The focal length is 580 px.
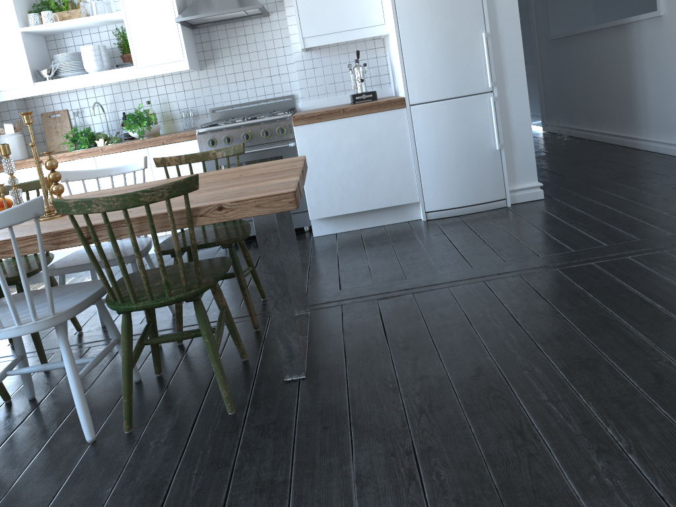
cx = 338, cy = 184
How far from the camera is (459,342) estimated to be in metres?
2.21

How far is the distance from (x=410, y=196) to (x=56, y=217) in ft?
8.02

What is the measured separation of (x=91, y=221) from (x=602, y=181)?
146 inches

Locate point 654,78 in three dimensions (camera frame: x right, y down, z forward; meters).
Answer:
(2.70, -0.90, 4.96)

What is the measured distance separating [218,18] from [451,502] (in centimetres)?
388

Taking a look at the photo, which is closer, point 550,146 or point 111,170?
point 111,170

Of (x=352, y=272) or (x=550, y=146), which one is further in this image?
(x=550, y=146)

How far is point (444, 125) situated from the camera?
397cm

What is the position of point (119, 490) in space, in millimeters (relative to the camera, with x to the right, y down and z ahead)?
(-626, 875, 1662)

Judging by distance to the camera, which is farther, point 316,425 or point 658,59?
point 658,59

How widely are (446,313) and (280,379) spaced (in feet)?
2.55

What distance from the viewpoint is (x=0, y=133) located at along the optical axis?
447 centimetres

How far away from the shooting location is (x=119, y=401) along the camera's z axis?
2.19 metres

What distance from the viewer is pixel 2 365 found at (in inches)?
108

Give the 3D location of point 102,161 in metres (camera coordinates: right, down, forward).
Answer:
(-1.75, -0.17, 4.31)

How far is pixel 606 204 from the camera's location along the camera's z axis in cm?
372

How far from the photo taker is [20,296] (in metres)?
2.23

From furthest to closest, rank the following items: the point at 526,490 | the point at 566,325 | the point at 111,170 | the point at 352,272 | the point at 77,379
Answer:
the point at 352,272
the point at 111,170
the point at 566,325
the point at 77,379
the point at 526,490

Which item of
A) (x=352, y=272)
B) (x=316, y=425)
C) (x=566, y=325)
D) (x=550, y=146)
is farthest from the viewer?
(x=550, y=146)

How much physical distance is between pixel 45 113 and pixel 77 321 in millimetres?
2387

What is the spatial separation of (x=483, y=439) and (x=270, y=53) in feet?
12.1

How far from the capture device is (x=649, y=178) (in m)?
4.22

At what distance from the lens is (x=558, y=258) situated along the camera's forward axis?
2899 millimetres
